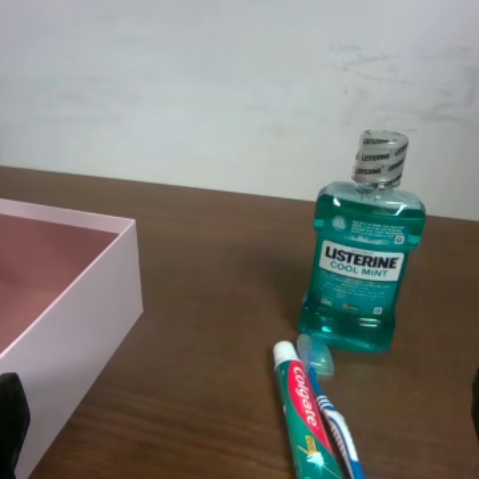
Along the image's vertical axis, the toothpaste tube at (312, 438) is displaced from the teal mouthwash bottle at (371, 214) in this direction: down.
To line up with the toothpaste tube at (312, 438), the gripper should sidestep right.
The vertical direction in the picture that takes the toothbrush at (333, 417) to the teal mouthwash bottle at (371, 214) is up.
